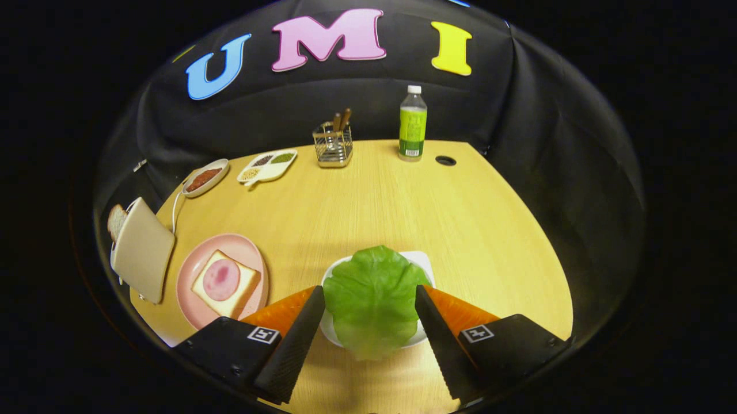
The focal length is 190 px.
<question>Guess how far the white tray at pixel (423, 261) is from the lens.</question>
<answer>23.0 cm</answer>
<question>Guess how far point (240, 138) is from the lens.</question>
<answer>54.2 cm</answer>
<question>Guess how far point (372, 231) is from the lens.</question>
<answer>28.4 cm</answer>
